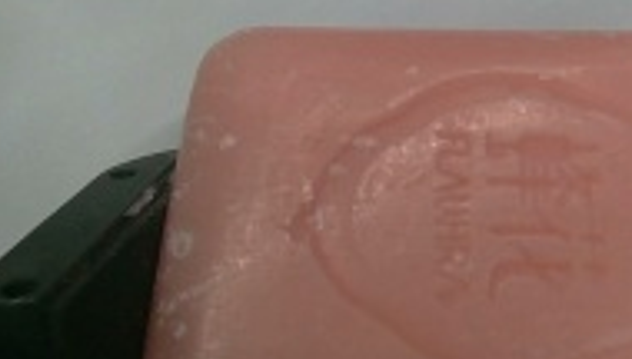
I'd like to know which is nearer the camera: the surface at column 613, row 337 or the surface at column 134, row 194.
That would be the surface at column 613, row 337.

Given 10 cm, is the surface at column 610, row 264 nearer the camera than that?
Yes.

From where this photo was taken, how far away is the surface at column 430, row 267 (centimetres)?
About 6.4 cm.

depth from camera for the surface at column 177, row 340
(Unit: centimetres)
6.7 cm, roughly.

what is distance of the surface at column 217, row 204 to the camera
(Unit: centimetres)
It's about 7.0 cm away.

How far does the surface at column 597, row 211 lie from the point of view of this shot (centimetres)?
Around 6.4 cm.

What's the straight distance from the surface at column 177, row 340 over to the surface at column 610, row 264 (centimetres)?
About 3.9 cm, straight-line.

